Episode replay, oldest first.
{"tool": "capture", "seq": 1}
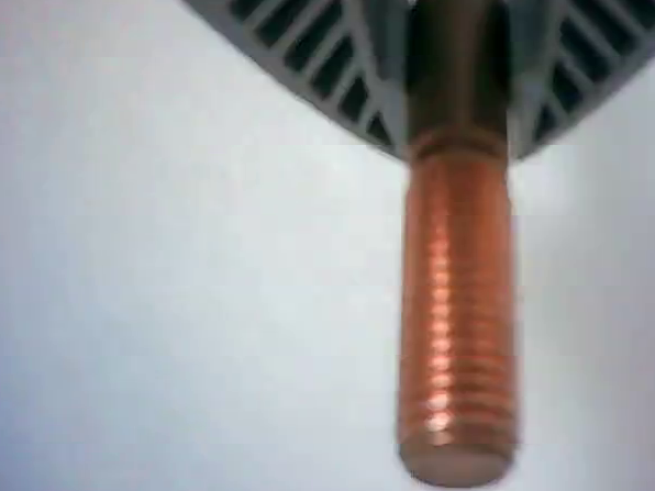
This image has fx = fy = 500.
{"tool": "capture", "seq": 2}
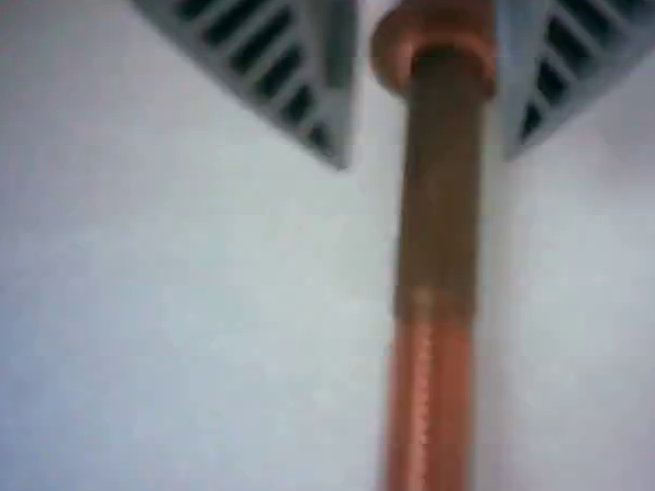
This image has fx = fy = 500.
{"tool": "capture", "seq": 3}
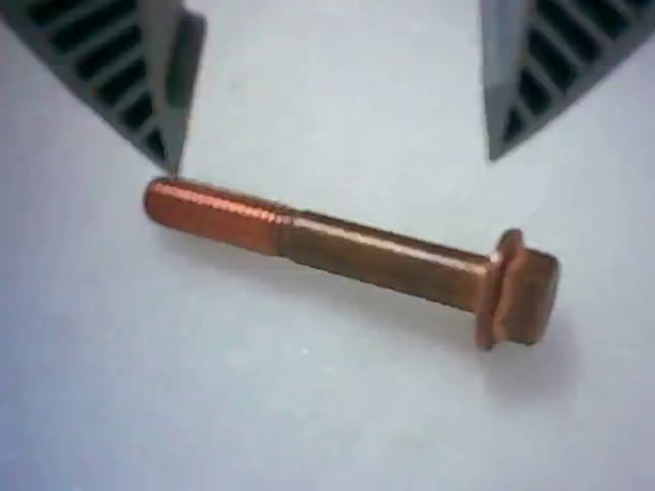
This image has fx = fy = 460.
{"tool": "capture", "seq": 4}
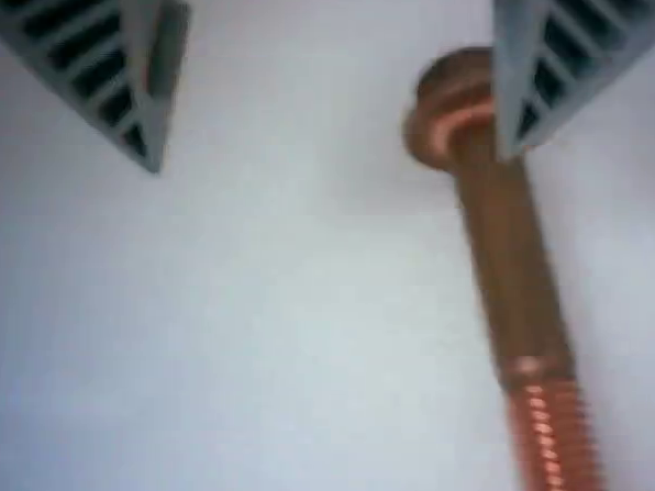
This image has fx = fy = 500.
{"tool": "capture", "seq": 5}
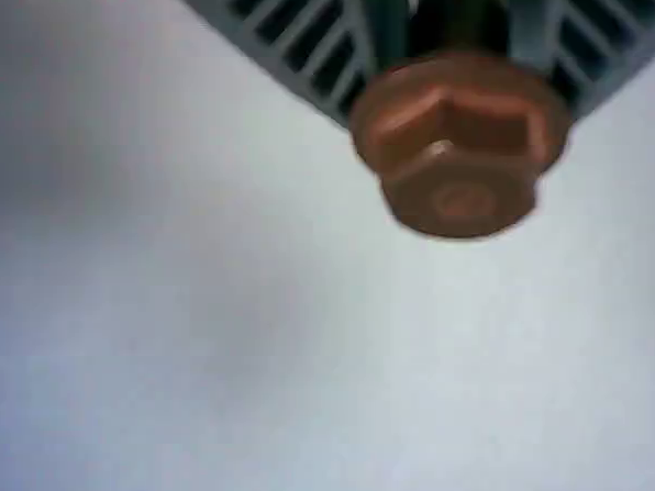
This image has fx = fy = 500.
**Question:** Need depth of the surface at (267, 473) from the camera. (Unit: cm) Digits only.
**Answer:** 29.2

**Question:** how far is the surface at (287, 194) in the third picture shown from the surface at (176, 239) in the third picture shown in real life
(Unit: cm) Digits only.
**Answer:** 5.7

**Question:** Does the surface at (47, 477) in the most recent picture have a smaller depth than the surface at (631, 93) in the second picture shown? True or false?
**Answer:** False

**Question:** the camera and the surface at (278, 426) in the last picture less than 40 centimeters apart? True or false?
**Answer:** True

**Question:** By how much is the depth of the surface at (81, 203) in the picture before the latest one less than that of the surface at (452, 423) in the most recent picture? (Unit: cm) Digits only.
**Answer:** 12.6

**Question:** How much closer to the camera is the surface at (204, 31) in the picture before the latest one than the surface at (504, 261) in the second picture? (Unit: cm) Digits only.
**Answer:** 2.9

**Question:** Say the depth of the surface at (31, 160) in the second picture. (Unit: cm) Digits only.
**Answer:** 14.9

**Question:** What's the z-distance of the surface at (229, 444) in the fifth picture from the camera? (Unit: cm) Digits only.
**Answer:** 29.8

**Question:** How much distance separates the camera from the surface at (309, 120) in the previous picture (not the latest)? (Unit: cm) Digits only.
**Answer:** 15.8

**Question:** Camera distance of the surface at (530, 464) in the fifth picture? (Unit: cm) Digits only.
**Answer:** 28.3

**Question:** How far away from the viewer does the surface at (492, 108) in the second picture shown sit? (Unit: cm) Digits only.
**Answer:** 15.2

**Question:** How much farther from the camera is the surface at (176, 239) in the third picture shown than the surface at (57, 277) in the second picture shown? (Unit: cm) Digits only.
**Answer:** 4.6

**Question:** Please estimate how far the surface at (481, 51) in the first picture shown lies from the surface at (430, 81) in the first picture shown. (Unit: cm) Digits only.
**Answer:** 1.0

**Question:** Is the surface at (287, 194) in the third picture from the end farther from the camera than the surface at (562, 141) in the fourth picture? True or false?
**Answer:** True

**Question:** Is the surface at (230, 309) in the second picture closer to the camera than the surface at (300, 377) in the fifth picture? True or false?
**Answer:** True

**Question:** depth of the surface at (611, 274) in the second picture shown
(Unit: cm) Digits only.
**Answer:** 18.0

